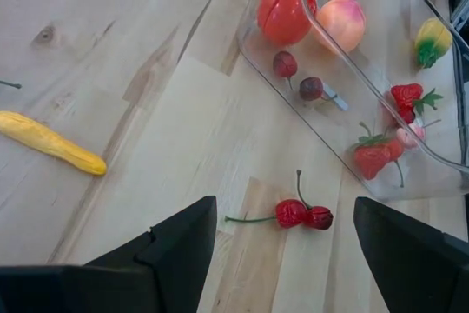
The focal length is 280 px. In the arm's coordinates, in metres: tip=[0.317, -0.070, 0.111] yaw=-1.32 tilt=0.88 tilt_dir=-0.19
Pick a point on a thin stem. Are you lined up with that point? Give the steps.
Thin stem: at (1, 82)
Spot straight below the gripper: (205, 243)
Error right in the image ~ -0.140 m
Error up in the image ~ 0.087 m
Image right, in the arm's axes = (cos(yaw), sin(yaw)) = (cos(-1.32), sin(-1.32)) = (0.248, -0.969)
Image up, in the arm's axes = (-sin(yaw), cos(yaw)) = (0.969, 0.248)
Move = error right * image right + error up * image up = -0.140 * (0.248, -0.969) + 0.087 * (0.969, 0.248) = (0.050, 0.157) m
Target = tip + move = (0.317, -0.070) + (0.050, 0.157) = (0.367, 0.087) m
Distance to move = sqrt(0.050**2 + 0.157**2) = 0.165 m
Lined up (within 0.02 m)? 0.165 >= 0.02, so no
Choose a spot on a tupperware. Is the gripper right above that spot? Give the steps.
Tupperware: at (468, 157)
Spot straight below the gripper: (205, 243)
Error right in the image ~ 0.344 m
Error up in the image ~ 0.129 m
Image right, in the arm's axes = (cos(yaw), sin(yaw)) = (cos(-1.32), sin(-1.32)) = (0.248, -0.969)
Image up, in the arm's axes = (-sin(yaw), cos(yaw)) = (0.969, 0.248)
Move = error right * image right + error up * image up = 0.344 * (0.248, -0.969) + 0.129 * (0.969, 0.248) = (0.210, -0.301) m
Target = tip + move = (0.317, -0.070) + (0.210, -0.301) = (0.527, -0.371) m
Distance to move = sqrt(0.210**2 + (-0.301)**2) = 0.367 m
Lined up (within 0.02 m)? 0.367 >= 0.02, so no
